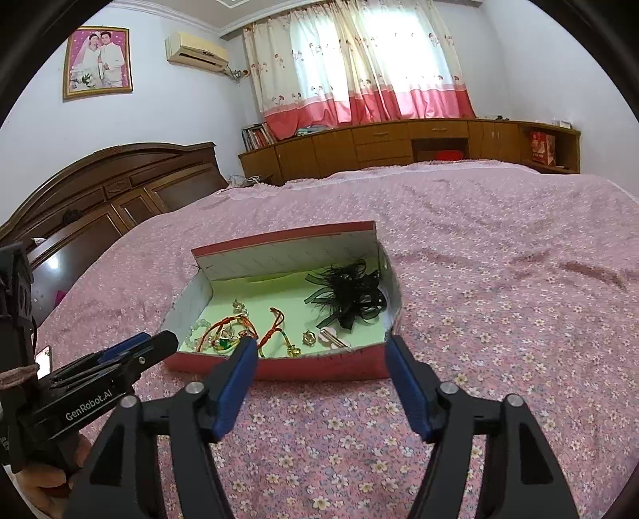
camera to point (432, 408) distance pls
Around 0.063 m
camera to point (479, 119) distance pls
Around 1.531 m
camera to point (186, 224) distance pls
Around 0.760 m
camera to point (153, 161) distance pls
Around 1.145 m
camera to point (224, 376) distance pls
Around 0.078 m
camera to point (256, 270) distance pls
Around 0.350 m
